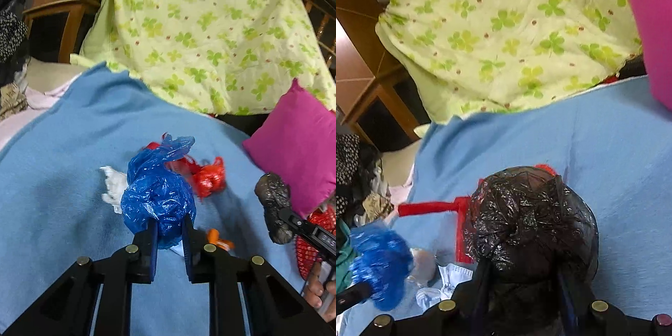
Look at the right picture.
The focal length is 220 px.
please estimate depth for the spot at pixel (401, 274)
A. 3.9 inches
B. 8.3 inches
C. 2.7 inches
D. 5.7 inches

B

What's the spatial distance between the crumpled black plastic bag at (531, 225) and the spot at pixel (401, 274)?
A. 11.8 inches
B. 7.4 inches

B

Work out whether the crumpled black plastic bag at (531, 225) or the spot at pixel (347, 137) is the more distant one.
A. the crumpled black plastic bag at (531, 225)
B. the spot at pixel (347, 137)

B

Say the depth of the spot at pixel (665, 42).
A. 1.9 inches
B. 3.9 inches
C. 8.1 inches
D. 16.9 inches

C

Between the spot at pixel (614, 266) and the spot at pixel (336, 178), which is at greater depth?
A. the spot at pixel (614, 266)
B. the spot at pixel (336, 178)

B

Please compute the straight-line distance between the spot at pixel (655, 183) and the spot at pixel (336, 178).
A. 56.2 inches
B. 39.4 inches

B

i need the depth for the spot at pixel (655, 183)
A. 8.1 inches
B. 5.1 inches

A

